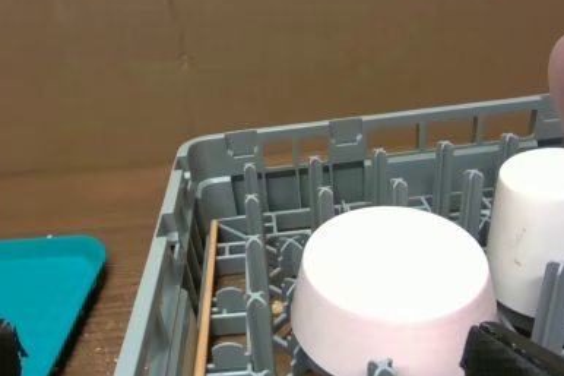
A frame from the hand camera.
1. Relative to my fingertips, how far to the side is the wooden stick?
For the wooden stick: 3 cm left.
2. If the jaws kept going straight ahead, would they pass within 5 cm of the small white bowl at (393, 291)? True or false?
false
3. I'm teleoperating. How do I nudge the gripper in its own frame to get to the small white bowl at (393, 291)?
Go 8 cm right, 8 cm down and 12 cm forward.
